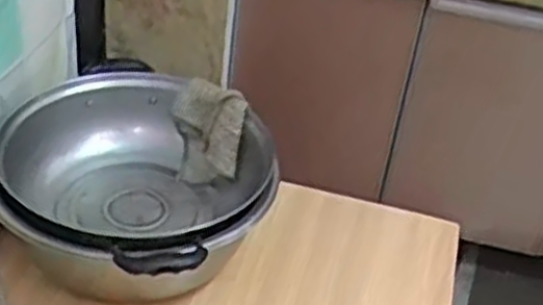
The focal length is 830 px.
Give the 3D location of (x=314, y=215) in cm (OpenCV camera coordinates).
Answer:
(4.7, 7.0, 91.5)

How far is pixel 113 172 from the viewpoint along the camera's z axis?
883mm

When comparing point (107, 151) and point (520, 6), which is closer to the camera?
point (107, 151)

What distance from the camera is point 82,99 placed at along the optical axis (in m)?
0.88

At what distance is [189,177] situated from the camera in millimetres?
892

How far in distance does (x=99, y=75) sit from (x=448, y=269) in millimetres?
434

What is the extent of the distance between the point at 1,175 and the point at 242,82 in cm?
159.3

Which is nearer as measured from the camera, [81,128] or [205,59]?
[81,128]

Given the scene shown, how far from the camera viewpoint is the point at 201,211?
2.730ft

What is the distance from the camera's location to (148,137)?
896 millimetres

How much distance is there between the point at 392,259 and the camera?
900 mm

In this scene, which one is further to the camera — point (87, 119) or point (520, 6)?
point (520, 6)

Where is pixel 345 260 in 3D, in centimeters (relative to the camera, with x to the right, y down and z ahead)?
(8.1, 11.7, 89.9)

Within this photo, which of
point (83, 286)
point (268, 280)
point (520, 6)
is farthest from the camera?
point (520, 6)

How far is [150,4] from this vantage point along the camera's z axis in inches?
67.79

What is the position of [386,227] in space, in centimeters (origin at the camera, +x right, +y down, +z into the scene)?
(12.6, 8.2, 91.3)

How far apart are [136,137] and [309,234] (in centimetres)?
21.5

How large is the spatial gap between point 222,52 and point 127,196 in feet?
2.87

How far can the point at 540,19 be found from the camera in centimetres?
166.7

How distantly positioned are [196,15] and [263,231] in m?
0.90

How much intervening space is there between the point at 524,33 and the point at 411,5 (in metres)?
0.25

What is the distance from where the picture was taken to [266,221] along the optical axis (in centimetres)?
88.9

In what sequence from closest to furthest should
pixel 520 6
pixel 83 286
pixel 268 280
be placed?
pixel 83 286, pixel 268 280, pixel 520 6
